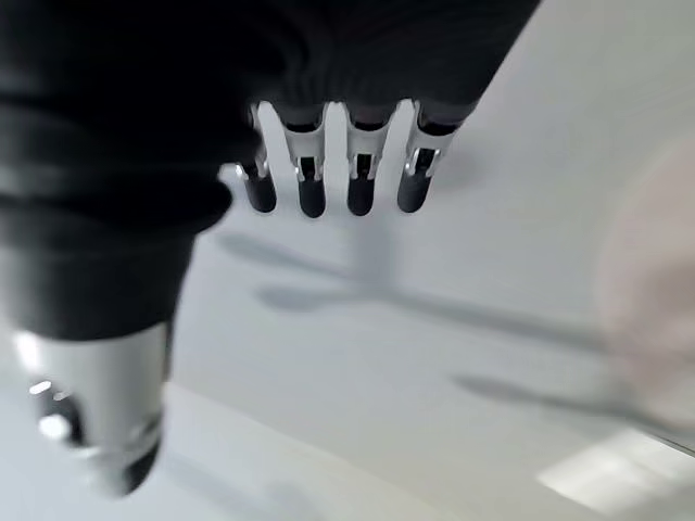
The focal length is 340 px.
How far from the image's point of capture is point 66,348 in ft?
0.221

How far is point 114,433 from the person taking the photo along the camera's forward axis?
0.273 ft

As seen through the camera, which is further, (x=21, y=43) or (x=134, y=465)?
(x=134, y=465)

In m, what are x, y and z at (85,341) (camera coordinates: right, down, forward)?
(-0.048, 0.013, 0.068)

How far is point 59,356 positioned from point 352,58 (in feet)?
0.263

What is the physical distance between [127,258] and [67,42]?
3.2cm

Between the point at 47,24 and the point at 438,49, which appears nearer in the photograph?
the point at 47,24

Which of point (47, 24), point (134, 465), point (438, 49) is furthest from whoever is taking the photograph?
point (134, 465)

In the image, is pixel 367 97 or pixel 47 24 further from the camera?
pixel 367 97

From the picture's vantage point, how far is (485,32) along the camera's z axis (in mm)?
62

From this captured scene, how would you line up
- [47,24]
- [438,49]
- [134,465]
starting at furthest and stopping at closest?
[134,465] > [438,49] > [47,24]

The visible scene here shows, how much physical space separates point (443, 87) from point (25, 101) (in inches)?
2.92

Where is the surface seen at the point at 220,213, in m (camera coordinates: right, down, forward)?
(-0.021, -0.012, 0.066)

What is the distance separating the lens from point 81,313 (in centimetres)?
6.4

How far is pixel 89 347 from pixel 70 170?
0.037 m

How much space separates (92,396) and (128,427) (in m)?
0.016

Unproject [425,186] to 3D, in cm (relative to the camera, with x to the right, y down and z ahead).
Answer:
(5.2, -5.0, 18.9)

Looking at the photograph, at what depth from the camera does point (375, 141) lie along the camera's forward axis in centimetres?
14.5

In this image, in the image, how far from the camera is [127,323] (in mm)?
70

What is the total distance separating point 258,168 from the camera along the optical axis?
20.8cm

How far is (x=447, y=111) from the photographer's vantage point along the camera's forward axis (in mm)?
90

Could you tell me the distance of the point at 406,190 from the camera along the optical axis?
195mm

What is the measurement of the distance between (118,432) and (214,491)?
64.1cm
